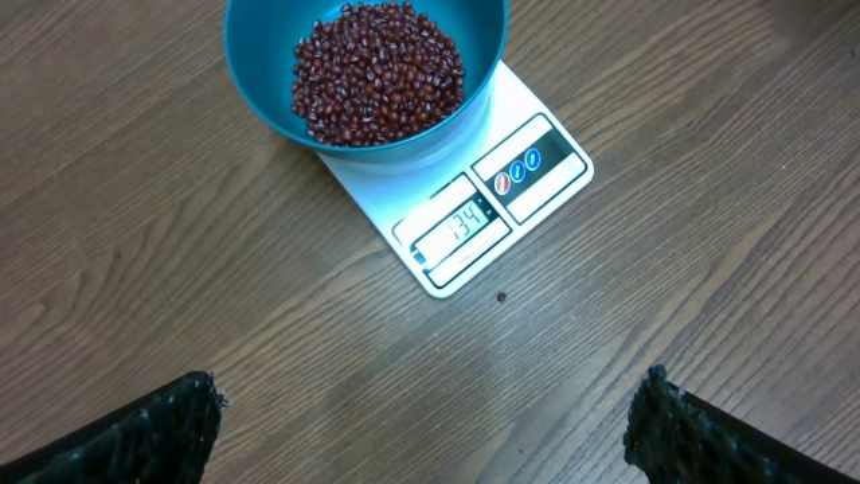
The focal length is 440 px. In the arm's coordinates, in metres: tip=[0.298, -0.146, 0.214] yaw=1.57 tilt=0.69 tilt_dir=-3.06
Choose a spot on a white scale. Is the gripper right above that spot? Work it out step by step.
White scale: at (518, 175)
Going straight down, the gripper lands at: (449, 361)
Error right in the picture ≈ 0.050 m
Error up in the picture ≈ 0.130 m
Picture right, in the arm's axes = (cos(yaw), sin(yaw)) = (cos(1.57), sin(1.57)) = (0.001, 1.000)
Picture up, in the arm's axes = (-sin(yaw), cos(yaw)) = (-1.000, 0.001)
Move = error right * picture right + error up * picture up = 0.050 * (0.001, 1.000) + 0.130 * (-1.000, 0.001) = (-0.130, 0.050) m
Target = tip + move = (0.298, -0.146) + (-0.130, 0.050) = (0.168, -0.096) m
Distance to move = sqrt((-0.130)^2 + 0.050^2) = 0.139 m
Lined up (within 0.02 m)? 0.139 >= 0.02, so no
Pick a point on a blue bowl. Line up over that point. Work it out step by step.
Blue bowl: at (366, 67)
Going straight down, the gripper lands at: (449, 361)
Error right in the picture ≈ -0.055 m
Error up in the picture ≈ 0.194 m
Picture right, in the arm's axes = (cos(yaw), sin(yaw)) = (cos(1.57), sin(1.57)) = (0.001, 1.000)
Picture up, in the arm's axes = (-sin(yaw), cos(yaw)) = (-1.000, 0.001)
Move = error right * picture right + error up * picture up = -0.055 * (0.001, 1.000) + 0.194 * (-1.000, 0.001) = (-0.194, -0.055) m
Target = tip + move = (0.298, -0.146) + (-0.194, -0.055) = (0.104, -0.201) m
Distance to move = sqrt((-0.194)^2 + (-0.055)^2) = 0.202 m
Already lined up (within 0.02 m)? 0.202 >= 0.02, so no
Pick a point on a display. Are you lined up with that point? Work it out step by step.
Display: at (461, 221)
Going straight down, the gripper lands at: (449, 361)
Error right in the picture ≈ 0.009 m
Error up in the picture ≈ 0.096 m
Picture right, in the arm's axes = (cos(yaw), sin(yaw)) = (cos(1.57), sin(1.57)) = (0.001, 1.000)
Picture up, in the arm's axes = (-sin(yaw), cos(yaw)) = (-1.000, 0.001)
Move = error right * picture right + error up * picture up = 0.009 * (0.001, 1.000) + 0.096 * (-1.000, 0.001) = (-0.096, 0.009) m
Target = tip + move = (0.298, -0.146) + (-0.096, 0.009) = (0.202, -0.137) m
Distance to move = sqrt((-0.096)^2 + 0.009^2) = 0.096 m
Lined up (within 0.02 m)? 0.096 >= 0.02, so no
